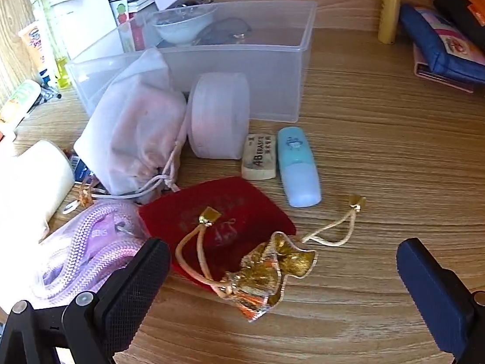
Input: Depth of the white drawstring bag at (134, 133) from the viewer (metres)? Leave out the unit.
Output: 0.16
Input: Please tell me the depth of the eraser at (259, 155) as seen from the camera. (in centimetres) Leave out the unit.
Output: 20
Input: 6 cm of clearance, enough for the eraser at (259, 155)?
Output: Yes
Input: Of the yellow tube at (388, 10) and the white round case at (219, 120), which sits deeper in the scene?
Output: yellow tube
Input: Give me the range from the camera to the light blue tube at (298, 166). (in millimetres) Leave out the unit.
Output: 182
